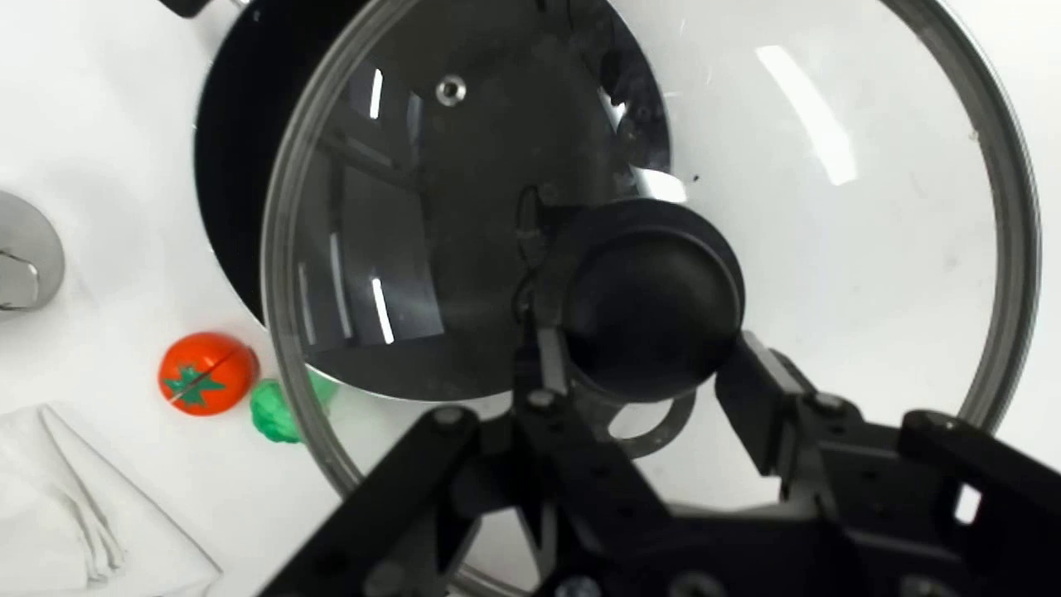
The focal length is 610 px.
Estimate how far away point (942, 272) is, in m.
0.431
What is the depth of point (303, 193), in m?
0.213
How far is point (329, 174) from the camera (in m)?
0.214
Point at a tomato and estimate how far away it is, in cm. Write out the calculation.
Position in the image: (206, 373)
Edges: (175, 341), (237, 403)
Size in pixels = sqrt((237 - 175)^2 + (403 - 341)^2) = 88 px
Real size ≈ 5.8 cm
Distance from the camera = focal length * real size / size in pixels = 610 * 5.8 / 88 = 40.2 cm
